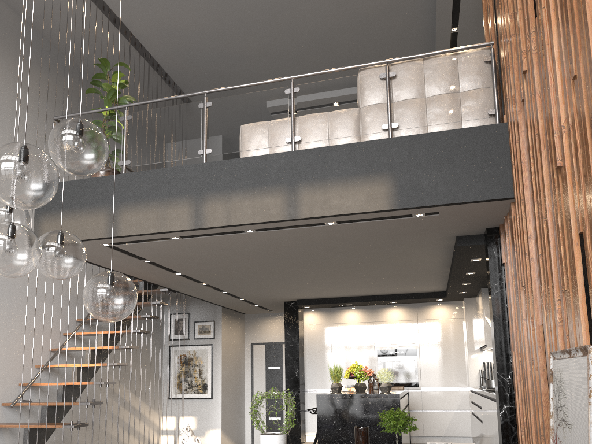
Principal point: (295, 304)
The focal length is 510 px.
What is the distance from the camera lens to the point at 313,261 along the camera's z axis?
5749mm

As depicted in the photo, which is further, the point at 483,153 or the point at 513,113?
the point at 483,153

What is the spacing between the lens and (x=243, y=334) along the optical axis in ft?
33.8

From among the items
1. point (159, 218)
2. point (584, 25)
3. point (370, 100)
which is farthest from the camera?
point (159, 218)

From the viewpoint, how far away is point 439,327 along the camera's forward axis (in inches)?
330

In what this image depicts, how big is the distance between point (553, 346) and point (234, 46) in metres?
6.20

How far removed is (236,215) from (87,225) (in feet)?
4.89

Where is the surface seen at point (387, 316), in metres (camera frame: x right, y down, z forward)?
(1.55, 0.21, 8.62)

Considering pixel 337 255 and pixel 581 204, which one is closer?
pixel 581 204

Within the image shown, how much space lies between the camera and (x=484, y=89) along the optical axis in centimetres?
403

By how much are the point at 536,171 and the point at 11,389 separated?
19.5ft

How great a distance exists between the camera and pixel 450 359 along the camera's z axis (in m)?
8.26

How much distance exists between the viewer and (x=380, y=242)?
5.00 metres

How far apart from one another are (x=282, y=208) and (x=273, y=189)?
19 centimetres

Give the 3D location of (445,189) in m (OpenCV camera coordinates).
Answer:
(1.16, -0.89, 3.93)

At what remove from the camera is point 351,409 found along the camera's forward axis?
5.45m

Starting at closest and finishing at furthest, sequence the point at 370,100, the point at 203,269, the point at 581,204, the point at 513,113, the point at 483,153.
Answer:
the point at 581,204, the point at 513,113, the point at 483,153, the point at 370,100, the point at 203,269

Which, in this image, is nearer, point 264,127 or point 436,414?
point 264,127

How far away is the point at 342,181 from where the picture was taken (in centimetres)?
415

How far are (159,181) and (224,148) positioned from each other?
2.16 feet

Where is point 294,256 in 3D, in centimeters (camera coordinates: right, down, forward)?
(-2, -52, 554)

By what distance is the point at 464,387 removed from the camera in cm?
815

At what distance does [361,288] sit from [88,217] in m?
4.15
